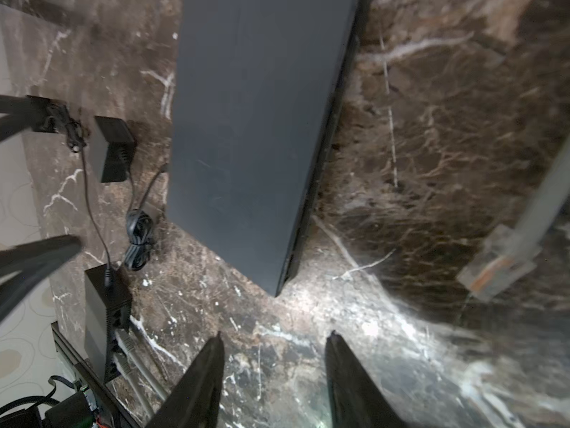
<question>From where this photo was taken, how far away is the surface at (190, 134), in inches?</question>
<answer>5.5</answer>
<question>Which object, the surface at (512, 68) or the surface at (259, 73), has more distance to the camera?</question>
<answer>surface at (259, 73)</answer>
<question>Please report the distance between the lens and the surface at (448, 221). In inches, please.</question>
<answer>3.8</answer>
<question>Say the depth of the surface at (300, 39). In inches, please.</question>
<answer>3.8</answer>
